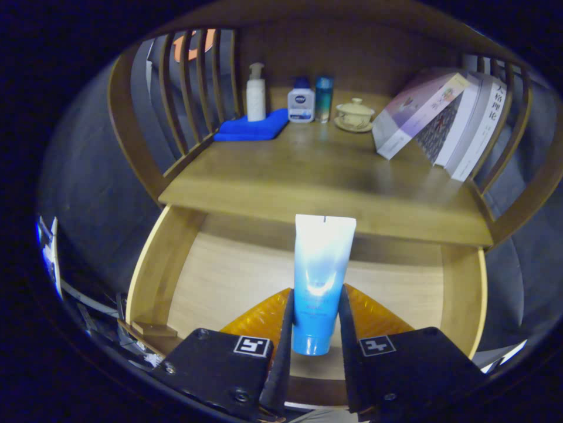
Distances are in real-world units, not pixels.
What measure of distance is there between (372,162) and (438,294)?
292 mm

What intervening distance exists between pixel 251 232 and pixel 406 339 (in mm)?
320

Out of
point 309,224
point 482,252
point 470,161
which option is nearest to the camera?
point 309,224

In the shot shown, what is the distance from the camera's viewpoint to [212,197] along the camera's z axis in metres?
0.26

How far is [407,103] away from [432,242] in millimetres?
277

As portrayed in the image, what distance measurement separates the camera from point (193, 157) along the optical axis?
0.34 meters

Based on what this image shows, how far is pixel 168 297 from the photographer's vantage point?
10.43 inches

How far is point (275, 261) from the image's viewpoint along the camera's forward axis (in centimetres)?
31.3

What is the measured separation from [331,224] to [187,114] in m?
0.34

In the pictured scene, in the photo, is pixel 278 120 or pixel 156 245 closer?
pixel 156 245

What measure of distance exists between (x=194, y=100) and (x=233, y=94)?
0.485ft

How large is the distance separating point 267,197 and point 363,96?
1.159ft

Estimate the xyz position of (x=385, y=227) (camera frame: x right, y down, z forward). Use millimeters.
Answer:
(118, 20, 198)

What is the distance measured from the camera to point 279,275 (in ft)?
0.97

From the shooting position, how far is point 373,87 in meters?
0.31

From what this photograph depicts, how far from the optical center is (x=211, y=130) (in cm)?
36.3

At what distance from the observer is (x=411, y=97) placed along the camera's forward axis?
0.22m

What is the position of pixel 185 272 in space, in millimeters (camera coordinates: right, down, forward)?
(-184, 124, 308)

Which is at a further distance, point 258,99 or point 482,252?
point 258,99

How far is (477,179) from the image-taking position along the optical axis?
0.20 meters

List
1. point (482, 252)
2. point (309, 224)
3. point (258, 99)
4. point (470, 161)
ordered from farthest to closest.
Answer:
point (258, 99) > point (470, 161) > point (482, 252) > point (309, 224)

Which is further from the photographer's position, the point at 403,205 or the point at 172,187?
the point at 172,187

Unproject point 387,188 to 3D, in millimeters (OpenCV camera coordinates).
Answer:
(146, -38, 238)
